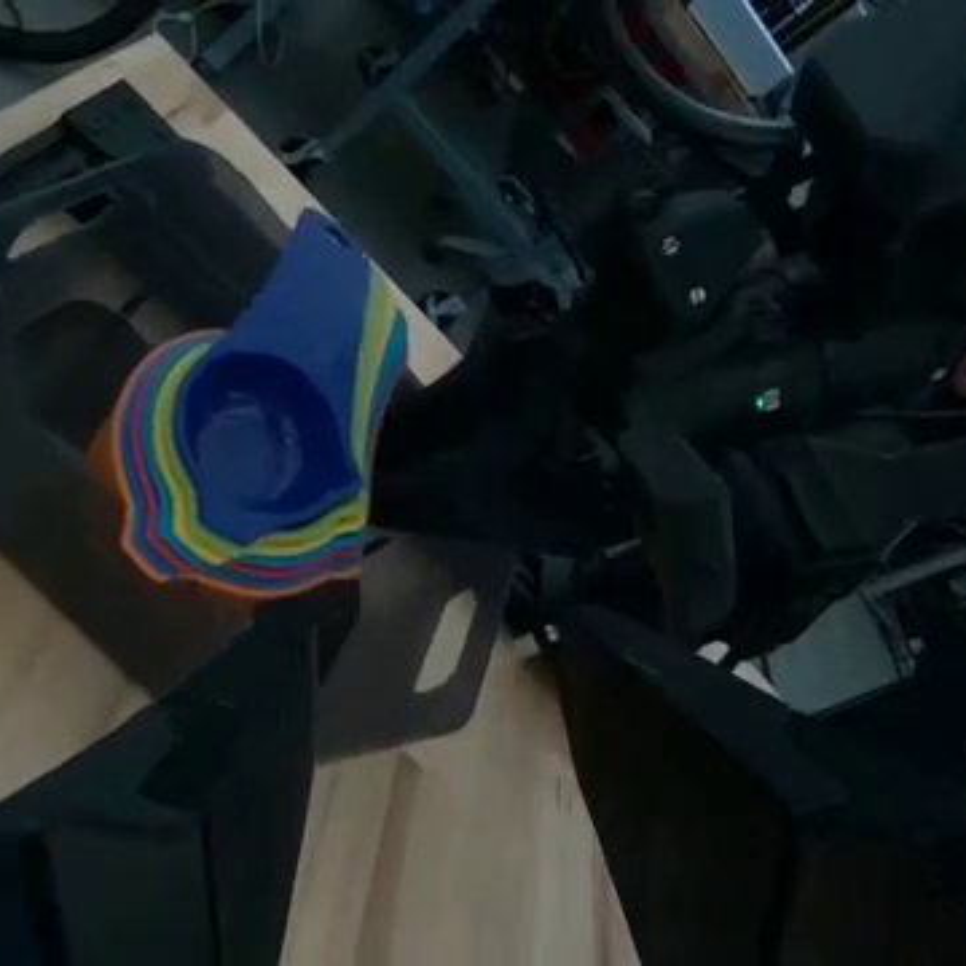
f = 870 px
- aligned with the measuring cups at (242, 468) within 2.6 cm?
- No
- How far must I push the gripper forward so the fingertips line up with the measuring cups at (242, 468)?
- Approximately 14.5 cm
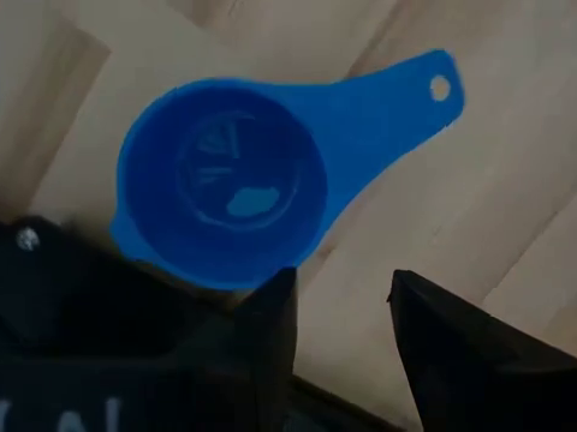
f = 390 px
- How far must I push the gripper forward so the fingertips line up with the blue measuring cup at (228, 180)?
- Approximately 8.9 cm
